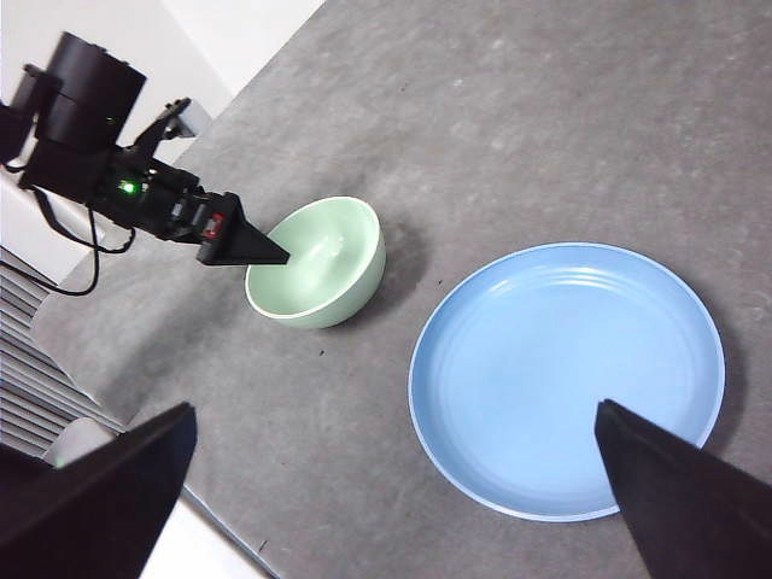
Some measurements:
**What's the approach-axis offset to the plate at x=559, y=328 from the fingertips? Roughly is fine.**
25 centimeters.

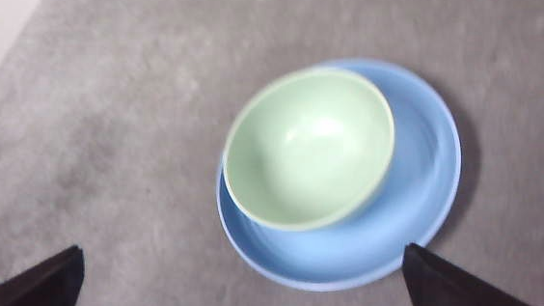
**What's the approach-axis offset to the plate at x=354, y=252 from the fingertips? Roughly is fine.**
17 centimeters.

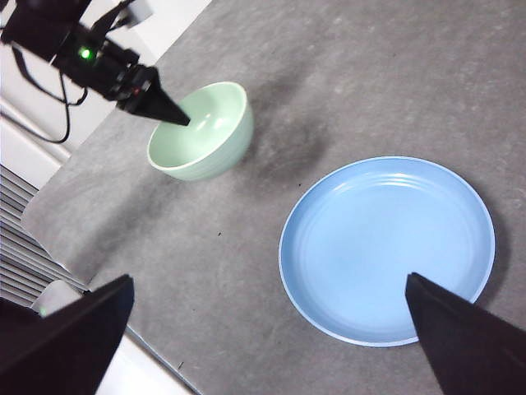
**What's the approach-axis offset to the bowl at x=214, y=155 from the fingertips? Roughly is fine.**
29 centimeters.

